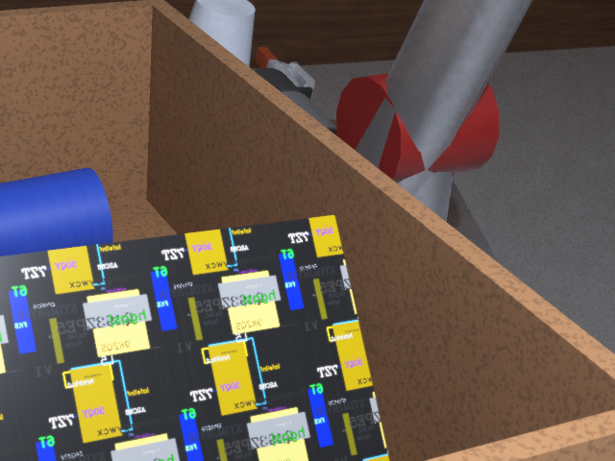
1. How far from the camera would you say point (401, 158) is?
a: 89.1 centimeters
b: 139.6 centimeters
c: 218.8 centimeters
a
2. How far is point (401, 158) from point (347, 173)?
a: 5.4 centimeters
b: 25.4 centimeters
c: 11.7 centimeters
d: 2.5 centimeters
c
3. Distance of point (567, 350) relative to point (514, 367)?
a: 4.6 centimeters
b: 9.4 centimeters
a
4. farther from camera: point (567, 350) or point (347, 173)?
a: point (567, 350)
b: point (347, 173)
b
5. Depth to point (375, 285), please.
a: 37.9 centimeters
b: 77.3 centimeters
b
